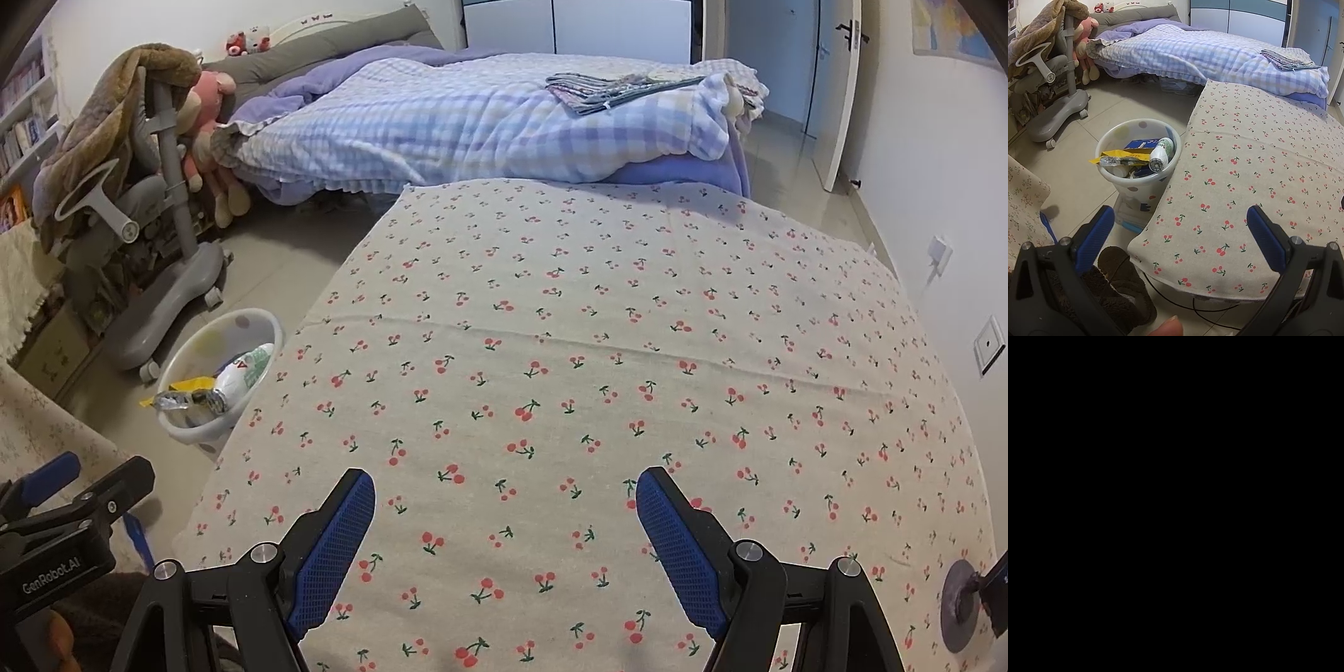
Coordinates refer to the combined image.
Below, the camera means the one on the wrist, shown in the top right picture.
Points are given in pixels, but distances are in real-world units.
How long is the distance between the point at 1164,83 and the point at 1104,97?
499 mm

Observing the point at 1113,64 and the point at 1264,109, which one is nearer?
the point at 1264,109

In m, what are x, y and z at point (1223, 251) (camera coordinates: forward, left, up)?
(0.181, -0.061, -0.111)

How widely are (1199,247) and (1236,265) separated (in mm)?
56

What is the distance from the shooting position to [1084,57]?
101.1 cm

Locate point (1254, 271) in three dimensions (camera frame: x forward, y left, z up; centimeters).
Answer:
(15.8, -10.1, -13.7)

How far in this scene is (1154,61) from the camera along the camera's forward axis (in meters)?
0.74

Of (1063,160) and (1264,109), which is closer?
(1264,109)

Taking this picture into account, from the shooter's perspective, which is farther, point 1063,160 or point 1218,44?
point 1063,160

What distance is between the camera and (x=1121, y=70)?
97.7 cm

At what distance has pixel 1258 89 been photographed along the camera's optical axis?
1.534 feet

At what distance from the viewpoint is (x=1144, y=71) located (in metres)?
0.85

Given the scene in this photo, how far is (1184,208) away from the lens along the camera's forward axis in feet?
0.76

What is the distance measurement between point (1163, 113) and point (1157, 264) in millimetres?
859

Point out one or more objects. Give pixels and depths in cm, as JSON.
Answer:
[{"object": "white bottle", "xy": [1162, 153], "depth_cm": 28.7}, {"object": "yellow wrapper", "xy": [1120, 158], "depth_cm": 31.7}, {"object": "blue carton", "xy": [1140, 143], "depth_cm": 37.9}, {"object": "white polka-dot bin", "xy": [1109, 145], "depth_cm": 35.6}, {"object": "grey swivel chair", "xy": [1057, 108], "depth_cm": 87.7}, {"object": "bed", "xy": [1186, 57], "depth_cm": 61.7}]

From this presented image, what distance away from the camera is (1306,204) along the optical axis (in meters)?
0.21

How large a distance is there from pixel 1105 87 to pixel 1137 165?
1.29 metres

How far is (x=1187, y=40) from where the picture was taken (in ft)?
2.04
